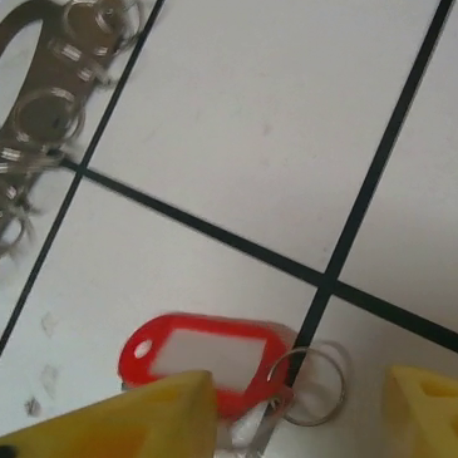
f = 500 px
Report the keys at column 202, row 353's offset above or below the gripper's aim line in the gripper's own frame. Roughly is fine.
Go 21 millimetres down.

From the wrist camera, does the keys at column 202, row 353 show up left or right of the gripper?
Looks like left.

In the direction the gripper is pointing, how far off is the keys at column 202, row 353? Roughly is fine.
34 millimetres along the approach axis.

